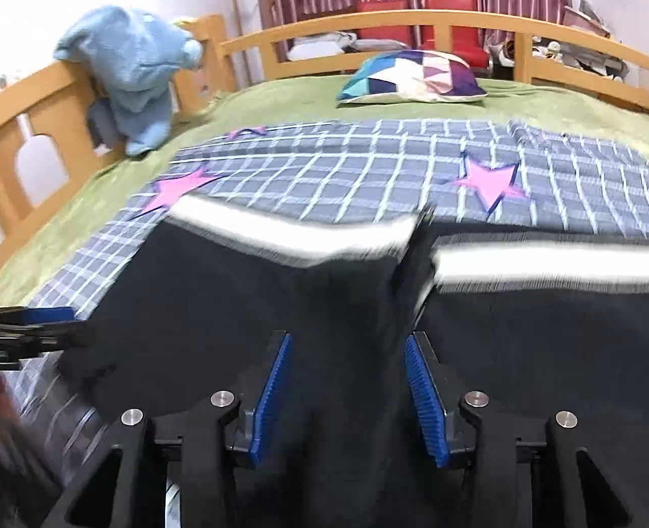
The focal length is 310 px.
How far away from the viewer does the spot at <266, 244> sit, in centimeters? 27.4 cm, roughly.
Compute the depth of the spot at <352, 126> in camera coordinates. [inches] 21.5 in.
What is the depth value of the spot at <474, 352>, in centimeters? Depth: 17.7 cm.
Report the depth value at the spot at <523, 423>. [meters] The spot at <523, 423> sits about 0.062 m away.
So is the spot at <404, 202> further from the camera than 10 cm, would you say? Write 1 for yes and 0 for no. 1
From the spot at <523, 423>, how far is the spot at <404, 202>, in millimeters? Looks like 293 mm.
